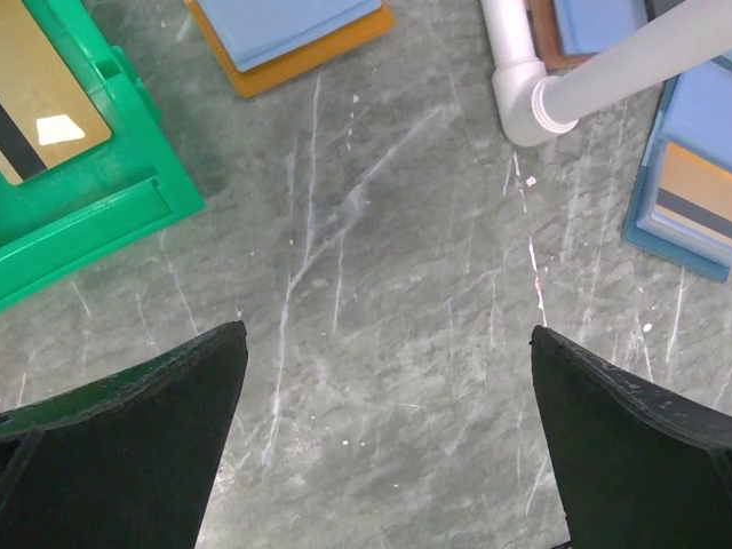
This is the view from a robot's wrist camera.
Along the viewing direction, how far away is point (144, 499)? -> About 9.6 cm
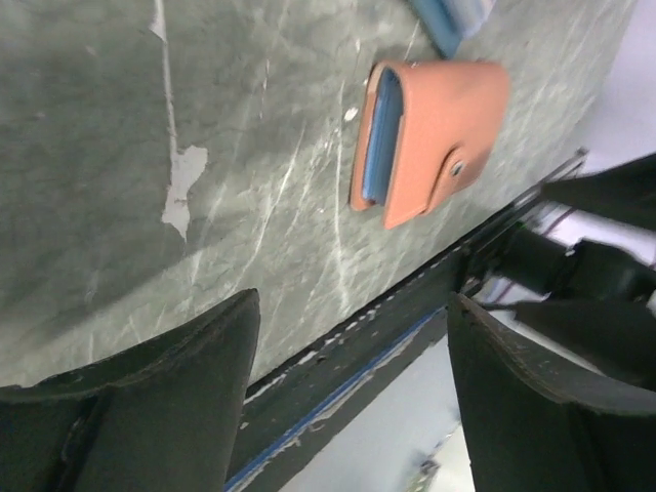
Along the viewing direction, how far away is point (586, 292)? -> About 38.9 cm
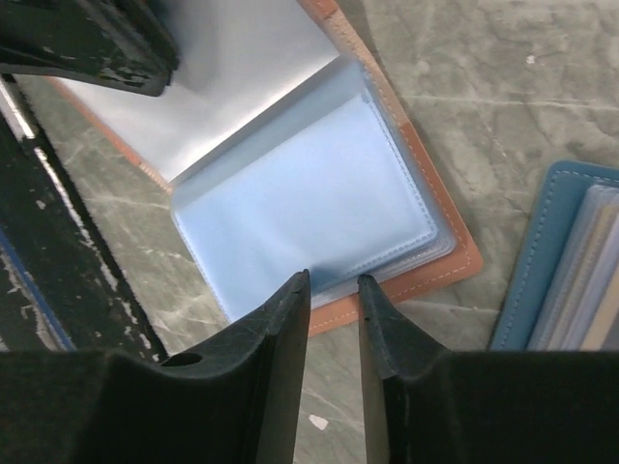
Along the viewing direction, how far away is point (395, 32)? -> About 13.3 cm
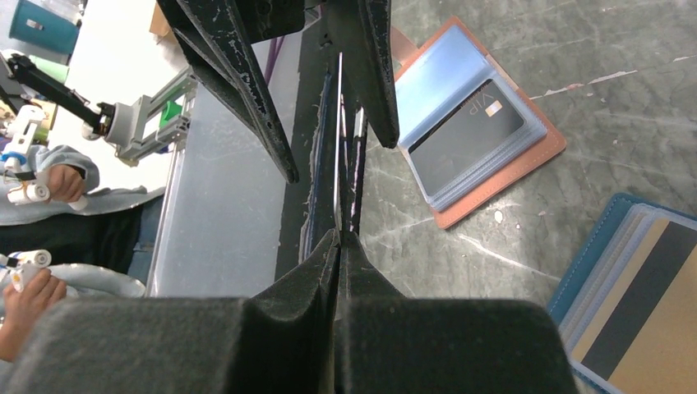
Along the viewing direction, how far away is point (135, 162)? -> About 100.3 cm
